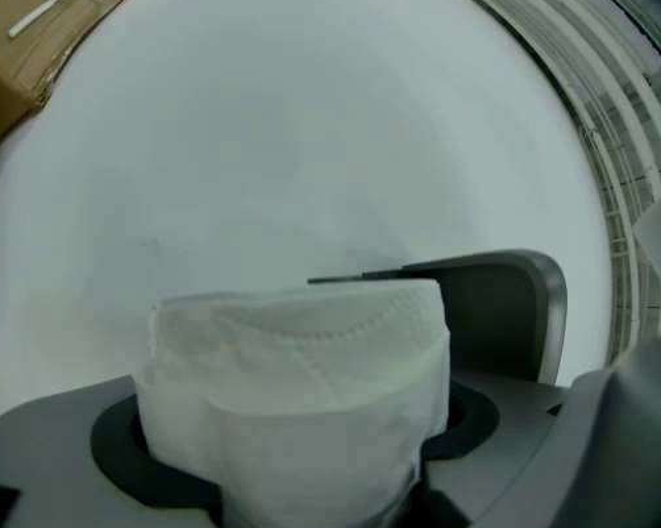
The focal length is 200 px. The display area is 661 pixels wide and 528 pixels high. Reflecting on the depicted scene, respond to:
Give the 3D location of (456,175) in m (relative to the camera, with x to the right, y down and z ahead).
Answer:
(0.150, -0.103, 0.209)

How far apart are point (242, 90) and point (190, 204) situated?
0.405 feet

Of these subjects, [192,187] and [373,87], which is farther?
[373,87]

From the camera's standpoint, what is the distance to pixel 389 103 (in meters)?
0.189

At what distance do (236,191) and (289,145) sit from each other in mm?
60

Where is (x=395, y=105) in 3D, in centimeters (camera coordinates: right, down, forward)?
(7.9, -18.0, 19.2)

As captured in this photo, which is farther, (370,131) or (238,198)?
(370,131)

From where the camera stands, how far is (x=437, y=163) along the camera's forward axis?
0.201 m

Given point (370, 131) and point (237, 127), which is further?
point (370, 131)

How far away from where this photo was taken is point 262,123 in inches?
5.67

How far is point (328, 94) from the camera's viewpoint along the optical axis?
0.544 feet

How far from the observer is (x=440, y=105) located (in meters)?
0.219

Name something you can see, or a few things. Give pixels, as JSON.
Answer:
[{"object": "full white toilet paper roll", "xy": [292, 391]}]

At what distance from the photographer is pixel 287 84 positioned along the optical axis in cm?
15.3

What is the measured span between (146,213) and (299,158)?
0.131 m

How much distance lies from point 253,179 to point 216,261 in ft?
0.228

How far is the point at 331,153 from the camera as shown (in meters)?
0.163

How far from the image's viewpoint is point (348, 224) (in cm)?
16.4
